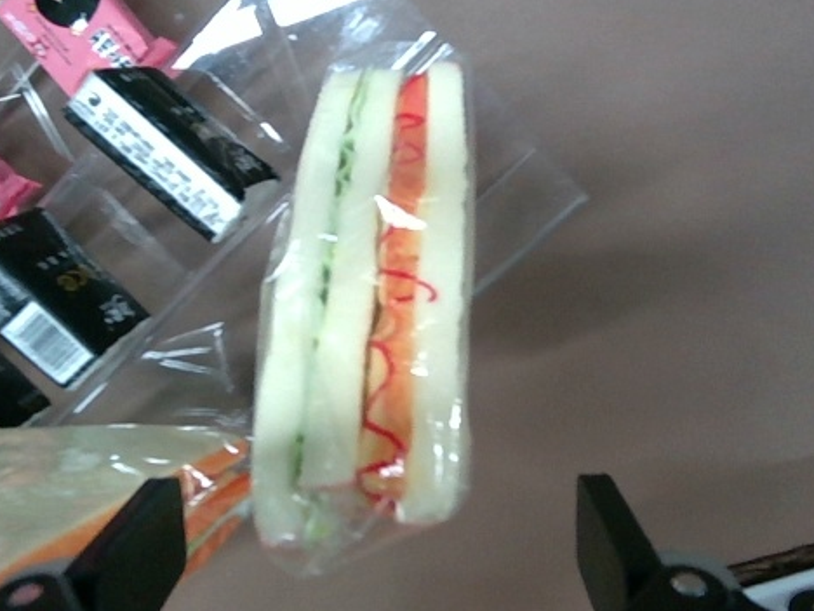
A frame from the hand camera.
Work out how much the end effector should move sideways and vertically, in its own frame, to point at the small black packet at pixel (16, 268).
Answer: 157 mm to the left; 31 mm up
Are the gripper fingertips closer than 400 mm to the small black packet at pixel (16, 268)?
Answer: yep
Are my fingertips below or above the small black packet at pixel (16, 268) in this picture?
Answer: below
